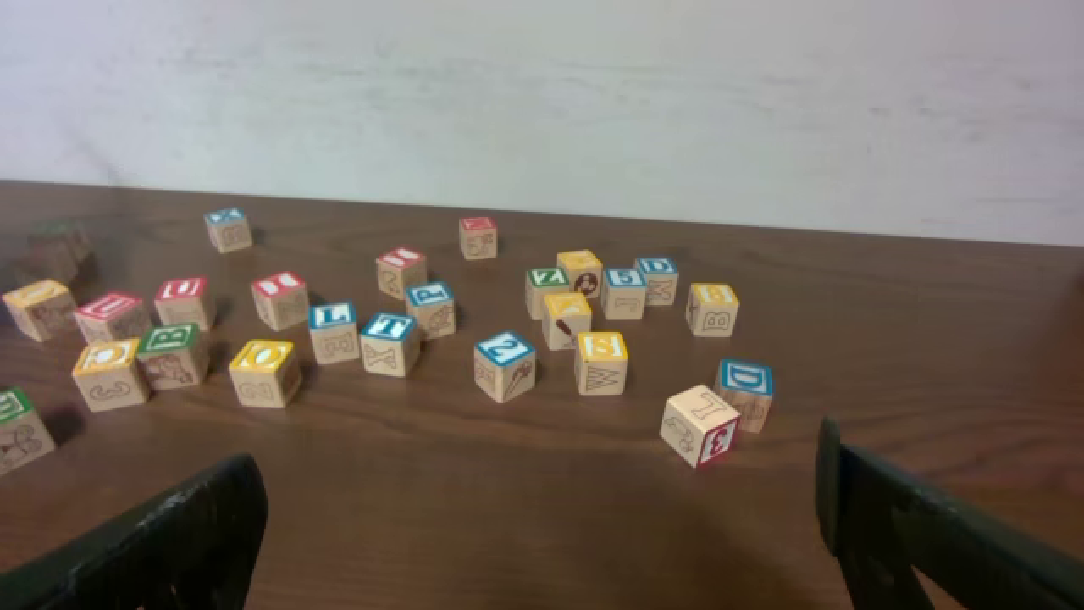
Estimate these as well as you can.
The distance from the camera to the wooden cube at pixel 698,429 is 30.0 cm.
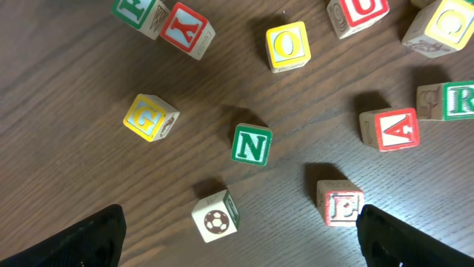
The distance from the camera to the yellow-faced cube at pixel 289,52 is 18.2 cm.
